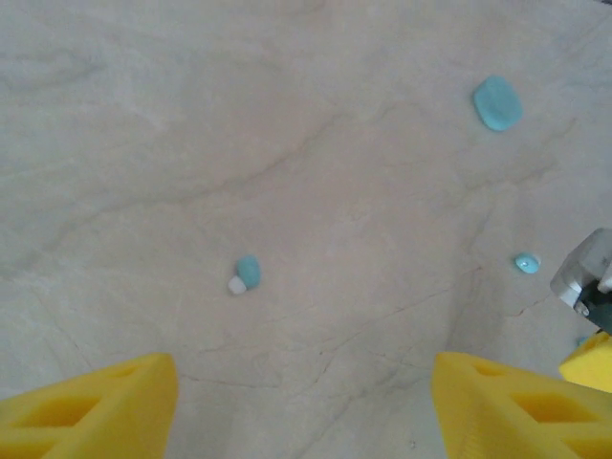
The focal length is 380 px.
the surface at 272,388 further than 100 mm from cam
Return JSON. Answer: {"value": true}
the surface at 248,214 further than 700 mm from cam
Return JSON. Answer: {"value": false}
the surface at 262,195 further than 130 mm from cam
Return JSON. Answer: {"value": true}
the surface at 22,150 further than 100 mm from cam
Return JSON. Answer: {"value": true}
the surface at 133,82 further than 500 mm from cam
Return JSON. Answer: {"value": false}
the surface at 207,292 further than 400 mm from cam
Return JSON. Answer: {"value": false}
